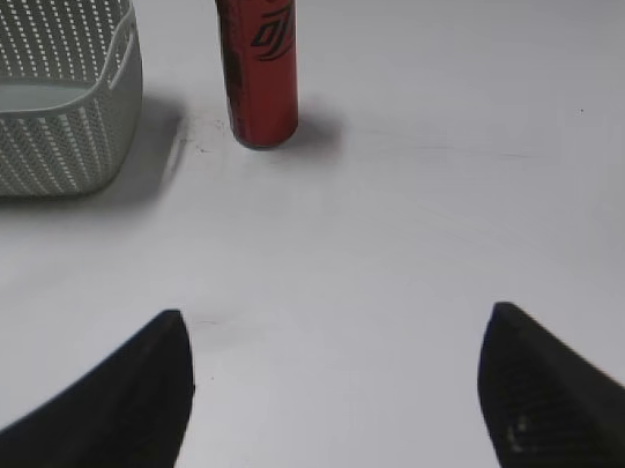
* **wrist-cam vertical offset from the gripper's centerline to the cola (cm; positive means up):** +2.2
* **sideways move to the cola (cm; use signs: + is left):** +5.3
* **forward gap from the gripper tips along the approach axis to the cola (cm):** 30.7
